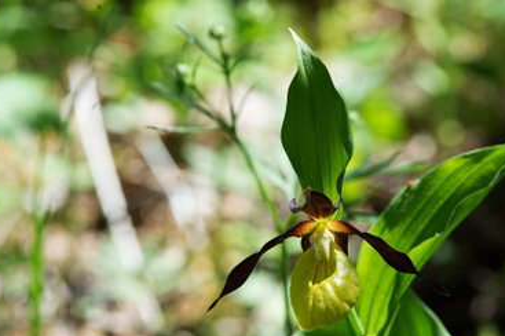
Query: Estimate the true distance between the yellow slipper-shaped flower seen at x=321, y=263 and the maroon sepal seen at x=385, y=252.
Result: 0.025 m.
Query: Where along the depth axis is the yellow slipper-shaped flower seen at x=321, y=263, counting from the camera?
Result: 0.346 m.
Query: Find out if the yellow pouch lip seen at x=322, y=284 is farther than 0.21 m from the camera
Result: Yep.
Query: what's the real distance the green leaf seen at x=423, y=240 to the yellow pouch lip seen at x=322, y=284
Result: 0.050 m.
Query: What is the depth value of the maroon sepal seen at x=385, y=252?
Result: 0.337 m.
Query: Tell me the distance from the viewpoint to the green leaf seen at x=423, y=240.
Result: 0.364 m.
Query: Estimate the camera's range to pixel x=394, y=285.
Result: 0.365 m.
